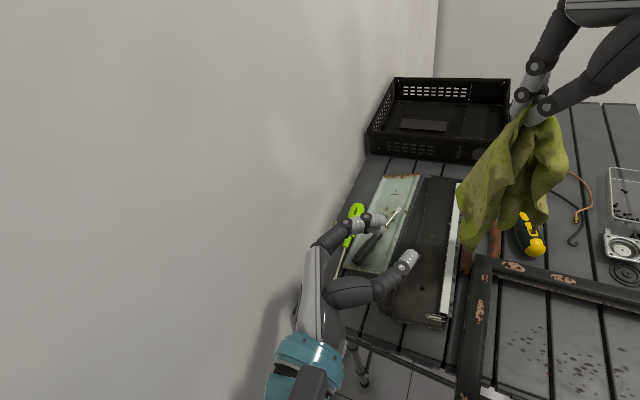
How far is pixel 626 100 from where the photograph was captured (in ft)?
4.318

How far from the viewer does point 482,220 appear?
331mm

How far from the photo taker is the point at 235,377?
0.390m

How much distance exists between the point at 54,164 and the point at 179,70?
112 millimetres

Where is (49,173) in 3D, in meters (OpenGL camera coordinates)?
(-0.156, 0.015, -0.176)

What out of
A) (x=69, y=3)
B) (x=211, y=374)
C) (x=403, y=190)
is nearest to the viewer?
(x=69, y=3)

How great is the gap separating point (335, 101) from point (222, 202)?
0.982ft

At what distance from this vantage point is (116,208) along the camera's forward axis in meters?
0.214

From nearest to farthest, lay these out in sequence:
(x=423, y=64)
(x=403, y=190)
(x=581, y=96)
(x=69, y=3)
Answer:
(x=69, y=3), (x=581, y=96), (x=403, y=190), (x=423, y=64)

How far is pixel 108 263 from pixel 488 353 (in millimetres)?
445

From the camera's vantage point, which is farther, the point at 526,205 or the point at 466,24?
the point at 466,24

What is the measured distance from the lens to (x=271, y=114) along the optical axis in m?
0.361

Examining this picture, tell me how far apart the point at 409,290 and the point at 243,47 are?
0.403 m

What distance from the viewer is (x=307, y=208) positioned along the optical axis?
49.5 cm

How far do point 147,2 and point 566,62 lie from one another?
1665 millimetres

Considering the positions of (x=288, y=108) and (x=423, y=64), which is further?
(x=423, y=64)

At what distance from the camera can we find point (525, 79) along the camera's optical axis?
0.267m

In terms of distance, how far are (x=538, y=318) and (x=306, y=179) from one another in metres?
0.380

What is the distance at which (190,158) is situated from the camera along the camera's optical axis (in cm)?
26.5

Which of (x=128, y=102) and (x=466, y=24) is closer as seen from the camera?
(x=128, y=102)

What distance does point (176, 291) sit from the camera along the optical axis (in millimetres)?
277

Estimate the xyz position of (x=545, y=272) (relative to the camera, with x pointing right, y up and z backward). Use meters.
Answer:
(0.323, -0.104, -0.437)

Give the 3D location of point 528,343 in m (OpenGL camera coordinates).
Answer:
(0.275, -0.189, -0.402)
